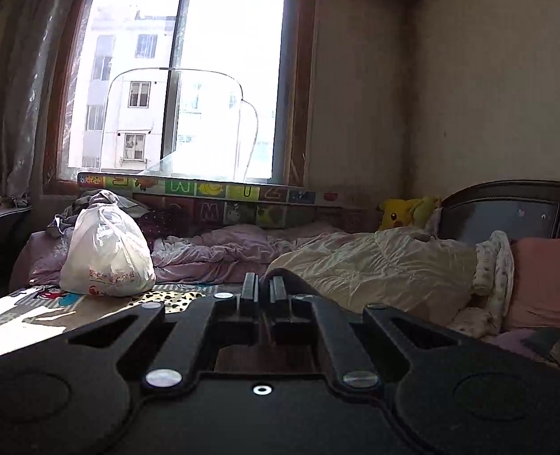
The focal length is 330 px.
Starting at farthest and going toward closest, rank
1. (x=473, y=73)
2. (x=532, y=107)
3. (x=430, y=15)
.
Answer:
(x=430, y=15) → (x=473, y=73) → (x=532, y=107)

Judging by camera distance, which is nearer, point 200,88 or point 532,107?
point 532,107

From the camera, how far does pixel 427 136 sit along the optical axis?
5.897ft

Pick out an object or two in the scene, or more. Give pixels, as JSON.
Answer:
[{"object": "window", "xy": [185, 81]}]

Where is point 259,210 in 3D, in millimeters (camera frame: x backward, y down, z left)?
(-1826, -91, 114)

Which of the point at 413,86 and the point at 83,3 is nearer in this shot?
the point at 83,3

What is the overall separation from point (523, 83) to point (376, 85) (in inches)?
39.14

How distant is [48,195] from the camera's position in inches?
60.96

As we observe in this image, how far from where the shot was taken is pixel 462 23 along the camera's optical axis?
4.441 feet

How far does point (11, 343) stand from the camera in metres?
0.620

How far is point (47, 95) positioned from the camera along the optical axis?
56.41 inches

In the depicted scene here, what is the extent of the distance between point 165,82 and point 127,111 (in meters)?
0.276

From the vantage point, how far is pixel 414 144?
6.322 ft

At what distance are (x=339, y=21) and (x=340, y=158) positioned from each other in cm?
87.4

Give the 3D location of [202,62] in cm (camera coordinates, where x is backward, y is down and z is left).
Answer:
(-172.9, -95.3, 44.5)

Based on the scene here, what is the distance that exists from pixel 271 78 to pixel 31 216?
1647mm

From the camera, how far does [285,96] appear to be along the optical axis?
1853 millimetres

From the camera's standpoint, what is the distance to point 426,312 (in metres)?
0.952
